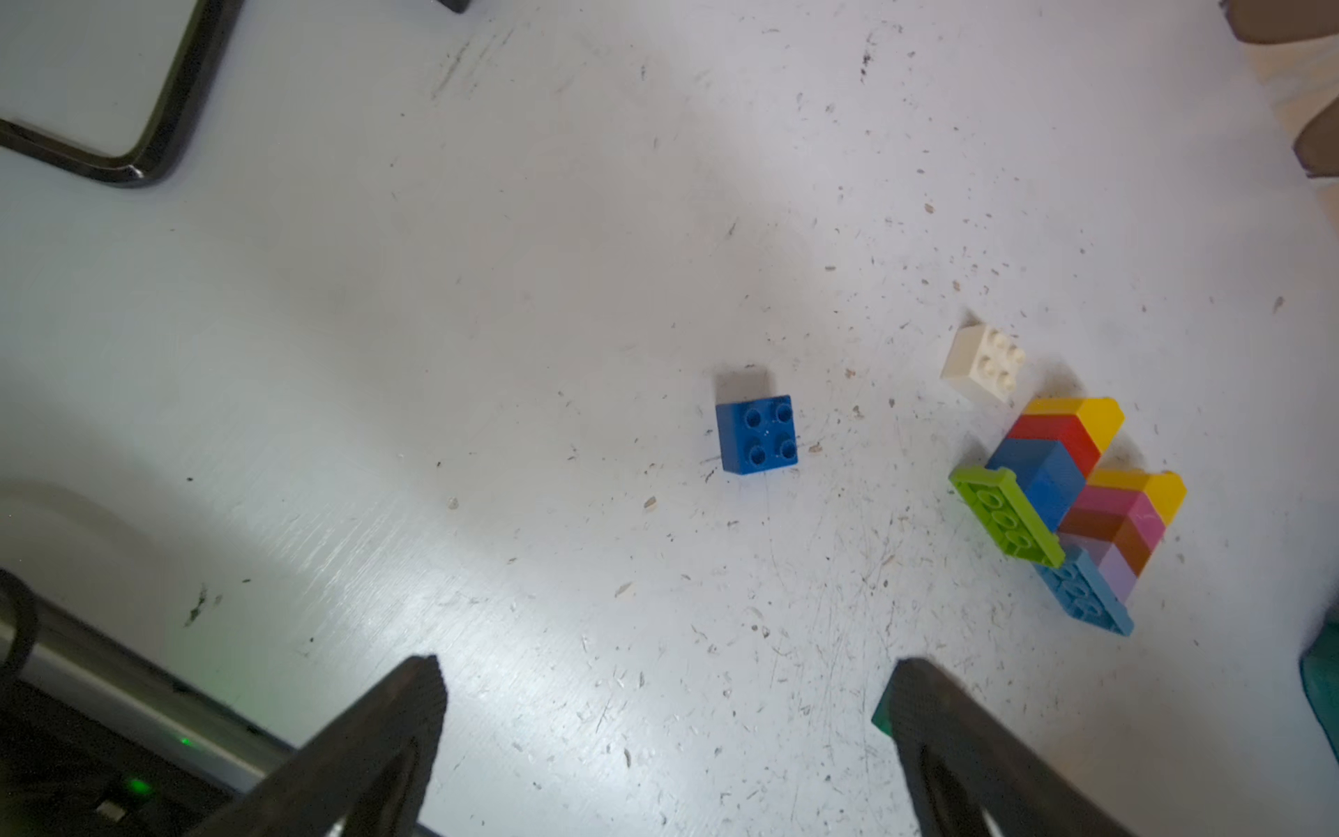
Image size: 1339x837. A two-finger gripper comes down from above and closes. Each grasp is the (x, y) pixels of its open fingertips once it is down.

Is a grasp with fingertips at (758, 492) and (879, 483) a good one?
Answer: No

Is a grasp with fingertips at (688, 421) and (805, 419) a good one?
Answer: Yes

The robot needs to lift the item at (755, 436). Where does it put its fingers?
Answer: [[702, 443], [796, 424]]

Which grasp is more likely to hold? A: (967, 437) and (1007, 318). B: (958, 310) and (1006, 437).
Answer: A

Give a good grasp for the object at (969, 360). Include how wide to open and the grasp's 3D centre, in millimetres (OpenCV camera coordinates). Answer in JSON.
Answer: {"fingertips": [[954, 435], [1009, 317]], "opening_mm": 79, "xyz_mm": [187, -24, 275]}

